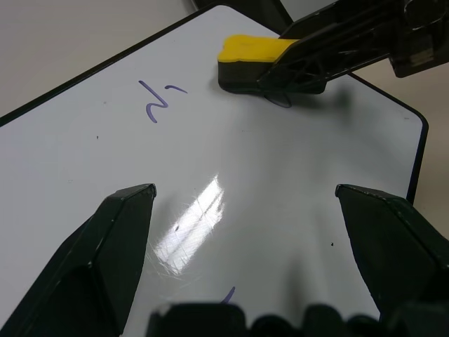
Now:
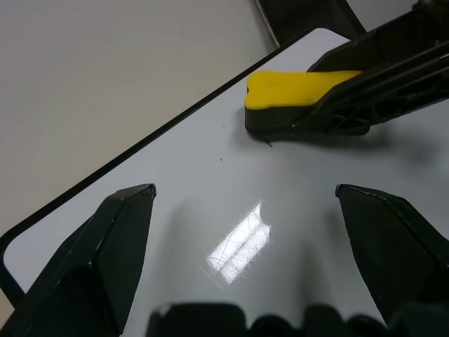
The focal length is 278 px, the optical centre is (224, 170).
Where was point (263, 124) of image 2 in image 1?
moved
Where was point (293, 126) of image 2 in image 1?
moved
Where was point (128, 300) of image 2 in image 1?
on the gripper
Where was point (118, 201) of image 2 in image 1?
on the gripper
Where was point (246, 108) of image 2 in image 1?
moved
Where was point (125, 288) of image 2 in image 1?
on the gripper
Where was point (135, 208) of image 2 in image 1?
on the gripper
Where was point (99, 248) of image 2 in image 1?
on the gripper
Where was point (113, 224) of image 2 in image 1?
on the gripper
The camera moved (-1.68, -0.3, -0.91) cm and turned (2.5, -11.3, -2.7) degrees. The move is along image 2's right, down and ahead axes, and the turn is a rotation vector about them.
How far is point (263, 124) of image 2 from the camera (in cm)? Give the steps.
Match in image 1: it moved, so can't triangulate
Depth ≈ 14.3 cm
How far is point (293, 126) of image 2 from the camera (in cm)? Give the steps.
Match in image 1: it moved, so can't triangulate
Depth ≈ 14.1 cm
